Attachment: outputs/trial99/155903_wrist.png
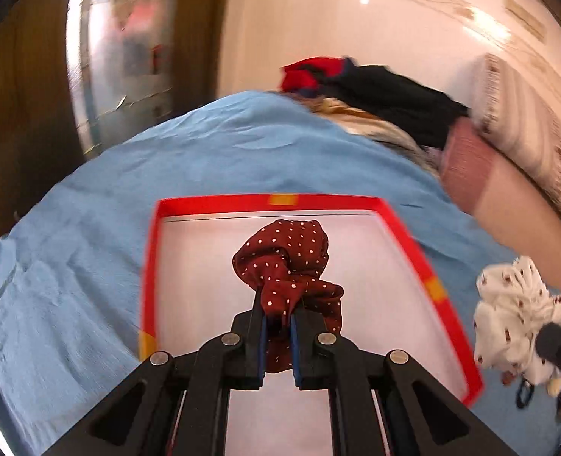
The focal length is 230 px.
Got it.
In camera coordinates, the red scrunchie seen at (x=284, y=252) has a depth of 115 mm.
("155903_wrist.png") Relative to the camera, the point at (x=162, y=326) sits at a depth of 148 mm.
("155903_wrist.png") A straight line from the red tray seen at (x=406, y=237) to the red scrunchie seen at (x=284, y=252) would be 190 mm long.
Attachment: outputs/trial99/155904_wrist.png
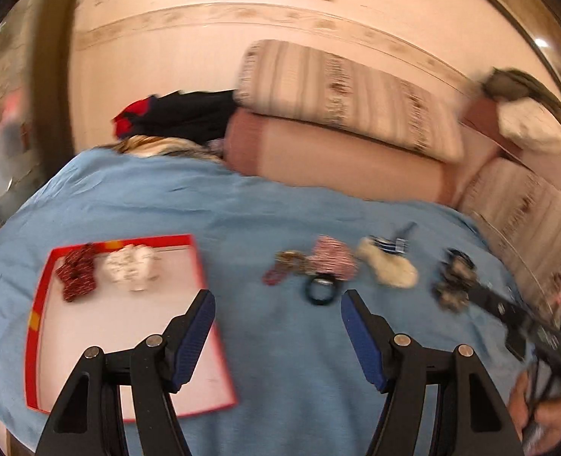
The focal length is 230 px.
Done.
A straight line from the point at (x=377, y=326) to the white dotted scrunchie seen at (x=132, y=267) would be 293 mm long.
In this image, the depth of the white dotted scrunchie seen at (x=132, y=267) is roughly 257 mm.
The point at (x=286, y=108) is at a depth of 545 mm.
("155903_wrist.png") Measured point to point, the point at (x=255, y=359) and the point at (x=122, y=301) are 153 mm apart.
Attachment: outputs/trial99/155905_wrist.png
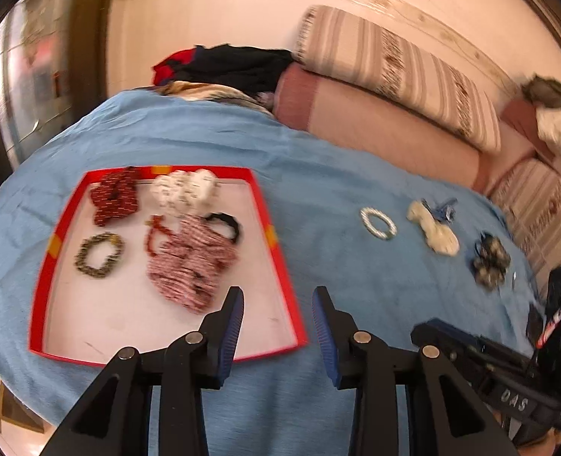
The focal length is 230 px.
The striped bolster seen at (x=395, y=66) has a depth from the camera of 472 mm.
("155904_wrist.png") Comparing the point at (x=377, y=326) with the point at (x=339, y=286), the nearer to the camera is the point at (x=377, y=326).
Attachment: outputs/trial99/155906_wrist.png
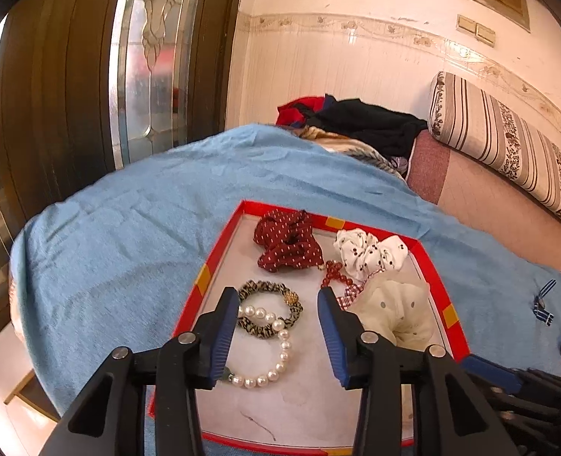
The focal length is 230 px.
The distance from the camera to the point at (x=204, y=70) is 812 mm.
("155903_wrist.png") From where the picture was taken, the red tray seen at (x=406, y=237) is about 241 mm away.
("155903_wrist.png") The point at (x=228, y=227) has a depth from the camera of 223 mm.
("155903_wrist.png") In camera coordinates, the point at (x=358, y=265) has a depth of 219 mm.
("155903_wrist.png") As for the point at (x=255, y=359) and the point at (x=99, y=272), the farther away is the point at (x=99, y=272).
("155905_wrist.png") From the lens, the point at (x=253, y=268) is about 250 mm away.
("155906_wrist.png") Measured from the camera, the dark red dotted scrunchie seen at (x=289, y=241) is 248 mm away.
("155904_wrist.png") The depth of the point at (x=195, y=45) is 647 mm.
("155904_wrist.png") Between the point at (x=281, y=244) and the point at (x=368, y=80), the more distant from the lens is the point at (x=368, y=80).
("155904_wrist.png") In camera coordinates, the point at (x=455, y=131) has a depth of 604 mm.
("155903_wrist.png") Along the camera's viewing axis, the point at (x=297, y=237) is 124 mm out.
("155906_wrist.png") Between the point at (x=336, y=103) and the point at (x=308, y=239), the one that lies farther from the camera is the point at (x=336, y=103).
